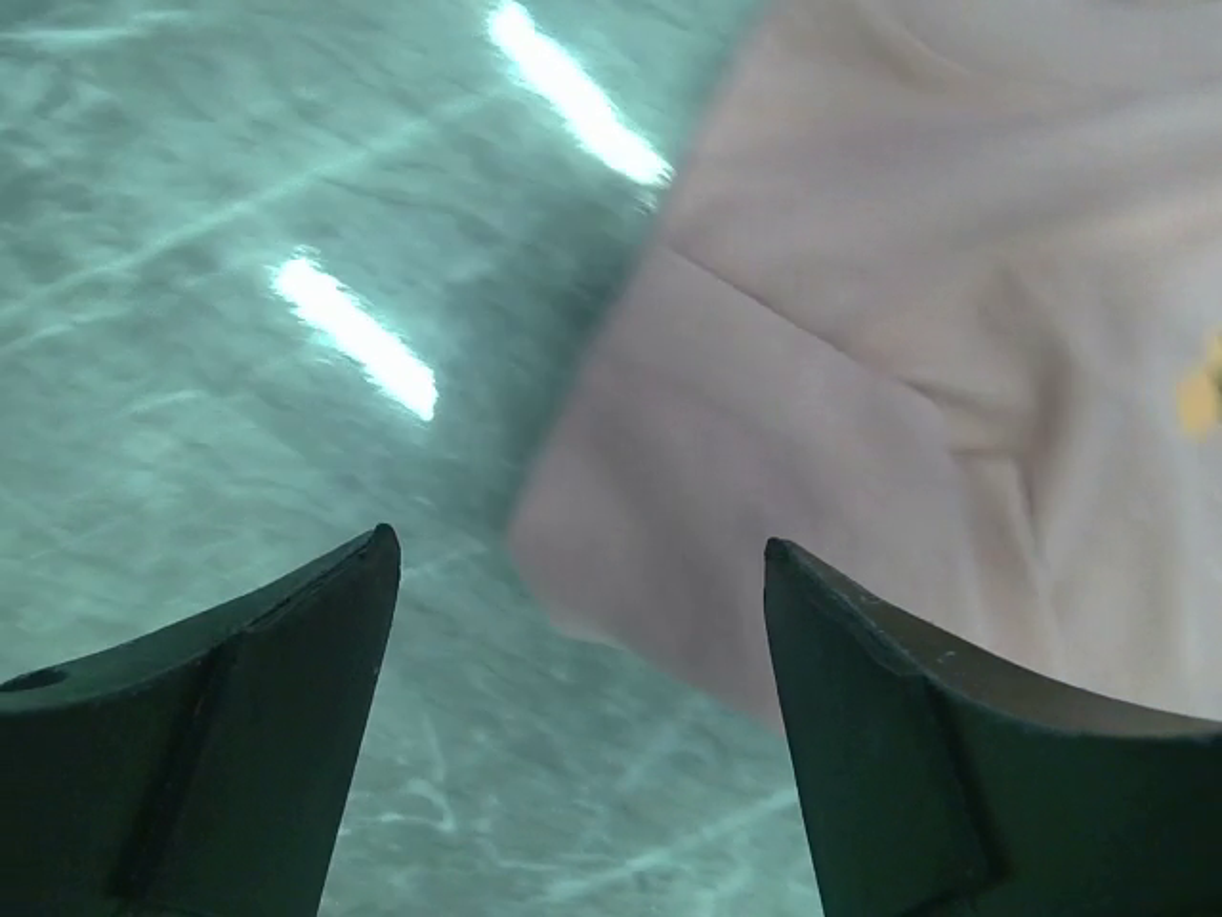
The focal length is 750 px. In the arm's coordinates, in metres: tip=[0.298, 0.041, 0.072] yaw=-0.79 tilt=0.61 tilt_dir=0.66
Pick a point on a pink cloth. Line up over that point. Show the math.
Pink cloth: pixel (913, 325)
Spot straight below the gripper: (569, 466)
Offset right in the picture ≈ 0.092 m
Offset up in the picture ≈ 0.039 m
Picture right, in the arm's axes = (cos(yaw), sin(yaw)) = (cos(-0.79), sin(-0.79)) = (0.704, -0.710)
Picture up, in the arm's axes = (-sin(yaw), cos(yaw)) = (0.710, 0.704)
Move = offset right × picture right + offset up × picture up = 0.092 × (0.704, -0.710) + 0.039 × (0.710, 0.704) = (0.092, -0.038) m
Target = tip + move = (0.298, 0.041) + (0.092, -0.038) = (0.390, 0.003) m
Distance to move = √(0.092² + (-0.038)²) = 0.100 m
Lined up before moving (within 0.02 m)? 0.100 ≥ 0.02, so no
